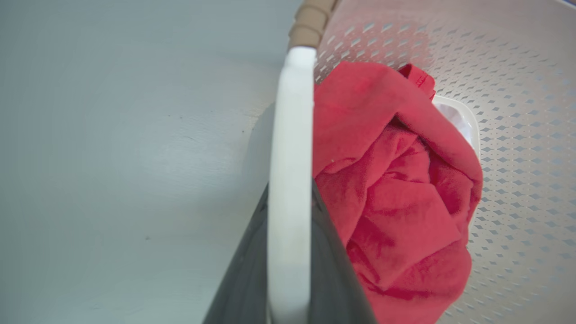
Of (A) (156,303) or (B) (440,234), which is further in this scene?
(A) (156,303)

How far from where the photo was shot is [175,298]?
0.689 ft

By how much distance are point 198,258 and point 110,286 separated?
82 millimetres

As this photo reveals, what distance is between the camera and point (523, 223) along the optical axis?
21.9 cm

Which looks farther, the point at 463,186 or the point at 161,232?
the point at 161,232

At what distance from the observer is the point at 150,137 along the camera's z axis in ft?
0.648

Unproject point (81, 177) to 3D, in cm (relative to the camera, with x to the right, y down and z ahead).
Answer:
(-18.2, 0.4, 18.6)

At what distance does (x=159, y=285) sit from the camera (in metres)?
0.206

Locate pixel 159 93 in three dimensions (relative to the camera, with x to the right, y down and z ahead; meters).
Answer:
(-0.119, -0.072, 0.198)

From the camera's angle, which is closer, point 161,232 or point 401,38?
point 401,38

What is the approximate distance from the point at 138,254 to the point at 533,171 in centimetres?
39.5

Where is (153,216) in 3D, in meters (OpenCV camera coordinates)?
(-0.126, 0.041, 0.201)

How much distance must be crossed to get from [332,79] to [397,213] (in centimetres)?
8.4

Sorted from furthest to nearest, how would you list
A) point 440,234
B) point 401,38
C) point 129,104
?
1. point 129,104
2. point 401,38
3. point 440,234

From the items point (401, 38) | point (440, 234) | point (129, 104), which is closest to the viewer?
point (440, 234)

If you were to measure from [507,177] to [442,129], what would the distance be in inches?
7.74

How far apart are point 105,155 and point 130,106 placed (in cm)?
4.9

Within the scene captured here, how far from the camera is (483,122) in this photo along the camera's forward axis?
0.756ft

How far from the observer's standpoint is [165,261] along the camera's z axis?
0.206 meters

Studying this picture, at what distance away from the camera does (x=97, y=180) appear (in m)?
0.189

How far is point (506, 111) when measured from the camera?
0.207m

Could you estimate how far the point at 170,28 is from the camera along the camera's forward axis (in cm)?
19.6

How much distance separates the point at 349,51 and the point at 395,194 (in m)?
0.100
